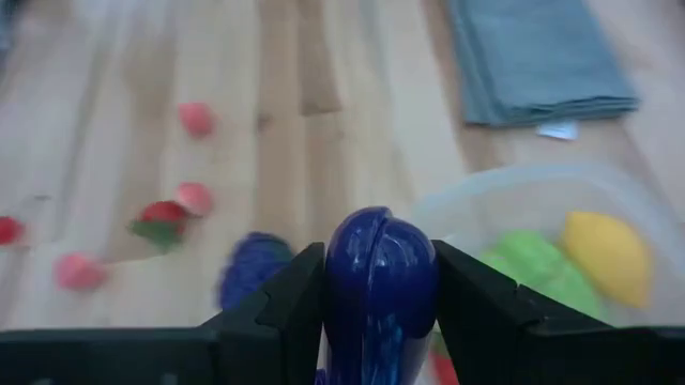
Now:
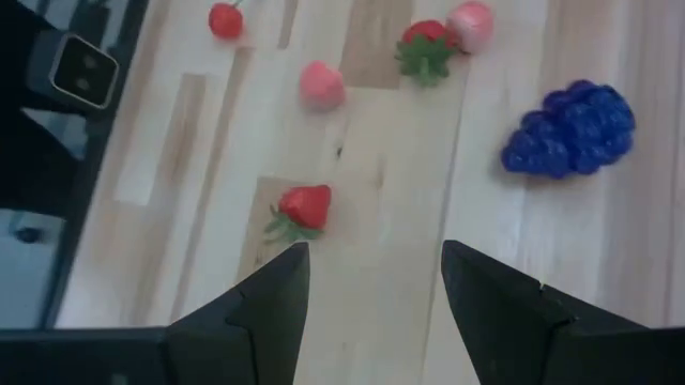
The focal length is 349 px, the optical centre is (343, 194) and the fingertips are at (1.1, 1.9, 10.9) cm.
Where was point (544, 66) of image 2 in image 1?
[254, 214]
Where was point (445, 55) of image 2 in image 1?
[176, 226]
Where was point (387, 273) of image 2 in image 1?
out of view
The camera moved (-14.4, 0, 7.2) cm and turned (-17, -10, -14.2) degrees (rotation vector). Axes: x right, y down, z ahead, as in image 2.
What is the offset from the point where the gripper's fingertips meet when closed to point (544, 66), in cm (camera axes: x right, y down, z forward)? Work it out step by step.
Same point in image 1: (254, 214)
Lens distortion: small
Corrected for the turn = (254, 214) rotated by (17, 10, 14.2) degrees = (325, 95)
Parallax in x = 325 − 544 = -219 px
Pixels from centre = 325 − 343 = -18 px
Depth = (focal length × move right − pixels from centre × move ahead) ÷ parallax = (349 × (-14.4) − (-18) × 7.2) ÷ (-219) = (-5025.6 − (-129.6)) ÷ (-219) = -4896 ÷ (-219) = 22.4 cm
Right of the camera = (x − centre x) × depth ÷ focal length = (544 − 343) × 22.4 ÷ 349 = 12.9 cm
Down from the camera = (y − centre y) × depth ÷ focal length = (66 − 194) × 22.4 ÷ 349 = -8.2 cm
Offset = (right, down, depth) − fingertips = (12.9, -8.2, 22.4) − (1.1, 1.9, 10.9) = (11.8, -10.1, 11.5) cm
If I closed now, would that point be between the fingertips? no
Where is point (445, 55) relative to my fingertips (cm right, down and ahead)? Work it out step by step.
Same point in image 1: (176, 226)
Lens distortion: small
Corrected for the turn = (176, 226) rotated by (17, 10, 14.2) degrees = (252, 90)
Parallax in x = 252 − 445 = -193 px
Pixels from centre = 252 − 343 = -91 px
Depth = (focal length × move right − pixels from centre × move ahead) ÷ parallax = (349 × (-14.4) − (-91) × 7.2) ÷ (-193) = (-5025.6 − (-655.2)) ÷ (-193) = -4370.4 ÷ (-193) = 22.6 cm
Right of the camera = (x − centre x) × depth ÷ focal length = (445 − 343) × 22.6 ÷ 349 = 6.6 cm
Down from the camera = (y − centre y) × depth ÷ focal length = (55 − 194) × 22.6 ÷ 349 = -9.0 cm
Offset = (right, down, depth) − fingertips = (6.6, -9.0, 22.6) − (1.1, 1.9, 10.9) = (5.5, -10.9, 11.7) cm
If I closed now, would that point be between the fingertips? no
